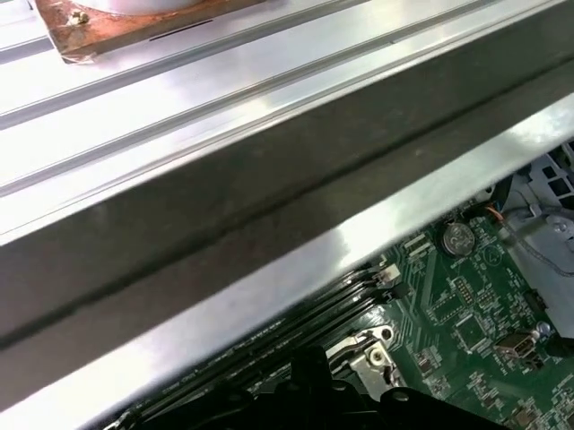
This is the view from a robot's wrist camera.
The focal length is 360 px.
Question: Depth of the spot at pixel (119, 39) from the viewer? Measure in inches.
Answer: It's 8.5 in away.

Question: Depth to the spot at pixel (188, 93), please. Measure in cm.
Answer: 21.9 cm.

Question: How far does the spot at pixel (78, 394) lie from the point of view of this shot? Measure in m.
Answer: The spot at pixel (78, 394) sits about 0.104 m away.

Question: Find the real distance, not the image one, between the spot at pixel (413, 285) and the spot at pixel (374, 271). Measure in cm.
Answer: Straight line: 3.1 cm.

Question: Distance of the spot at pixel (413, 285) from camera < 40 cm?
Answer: yes

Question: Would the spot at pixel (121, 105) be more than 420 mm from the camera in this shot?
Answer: no

